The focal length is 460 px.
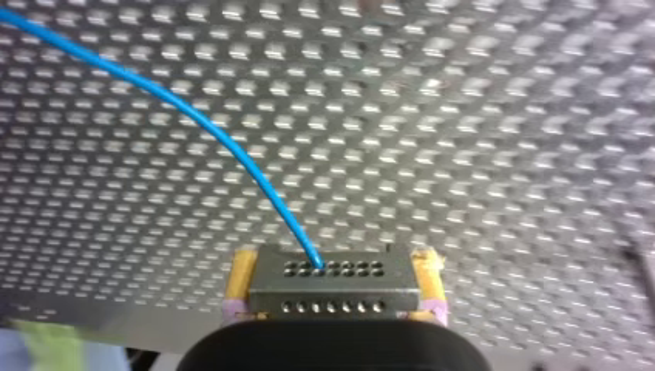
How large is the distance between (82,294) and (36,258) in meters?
0.047

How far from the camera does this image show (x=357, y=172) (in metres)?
0.269

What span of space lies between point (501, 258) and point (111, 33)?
0.257 m

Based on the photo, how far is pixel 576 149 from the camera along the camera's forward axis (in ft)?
0.762

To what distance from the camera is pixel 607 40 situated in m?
0.201

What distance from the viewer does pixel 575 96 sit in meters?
0.218

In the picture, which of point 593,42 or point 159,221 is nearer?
point 593,42

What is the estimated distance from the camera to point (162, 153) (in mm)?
293

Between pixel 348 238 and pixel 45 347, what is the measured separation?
36.4cm

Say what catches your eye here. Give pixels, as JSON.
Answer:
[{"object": "grey connector", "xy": [332, 286]}]

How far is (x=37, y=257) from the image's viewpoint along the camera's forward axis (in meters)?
0.385

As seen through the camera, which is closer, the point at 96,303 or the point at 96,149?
the point at 96,149

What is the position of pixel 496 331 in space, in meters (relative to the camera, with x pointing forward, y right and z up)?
(0.317, 0.114, -0.090)

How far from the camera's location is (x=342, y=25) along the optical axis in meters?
0.223

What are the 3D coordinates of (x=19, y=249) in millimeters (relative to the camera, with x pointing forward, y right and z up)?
(385, -256, -42)

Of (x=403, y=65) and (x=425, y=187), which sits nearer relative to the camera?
(x=403, y=65)

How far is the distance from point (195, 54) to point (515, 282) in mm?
230

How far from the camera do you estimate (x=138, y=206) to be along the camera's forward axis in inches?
12.79
